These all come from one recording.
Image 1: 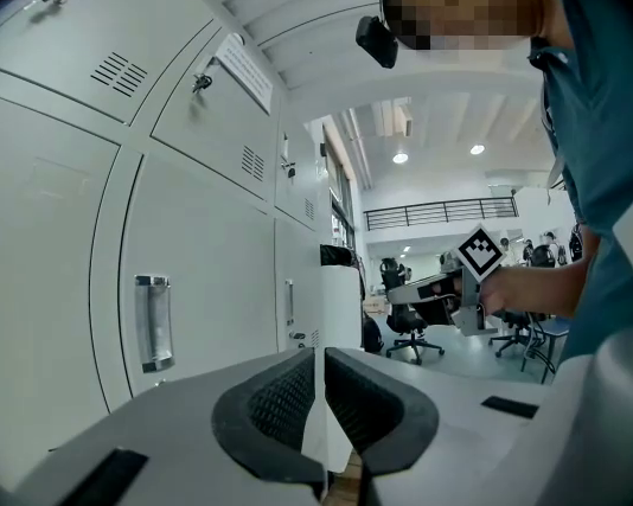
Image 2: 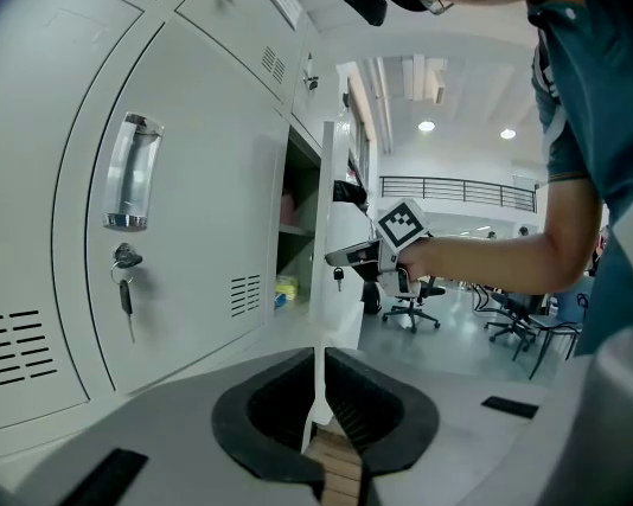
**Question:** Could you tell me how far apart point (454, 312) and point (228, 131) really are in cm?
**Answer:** 324.3

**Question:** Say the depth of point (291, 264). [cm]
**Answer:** 67.8

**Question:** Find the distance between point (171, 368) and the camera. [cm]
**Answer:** 15.5

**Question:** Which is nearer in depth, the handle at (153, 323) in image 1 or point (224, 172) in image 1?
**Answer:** handle at (153, 323) in image 1

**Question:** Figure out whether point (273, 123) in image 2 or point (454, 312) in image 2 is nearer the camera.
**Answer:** point (273, 123) in image 2

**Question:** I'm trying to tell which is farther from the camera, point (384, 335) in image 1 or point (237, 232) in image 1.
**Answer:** point (384, 335) in image 1

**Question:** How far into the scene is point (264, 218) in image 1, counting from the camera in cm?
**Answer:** 38.8

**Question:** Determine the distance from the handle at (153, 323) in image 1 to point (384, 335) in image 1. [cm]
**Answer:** 295.0

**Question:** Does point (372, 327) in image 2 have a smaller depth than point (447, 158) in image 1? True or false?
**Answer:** True

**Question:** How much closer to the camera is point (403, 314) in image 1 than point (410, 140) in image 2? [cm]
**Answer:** 340.5

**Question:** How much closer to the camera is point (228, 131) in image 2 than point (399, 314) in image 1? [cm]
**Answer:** 164.9

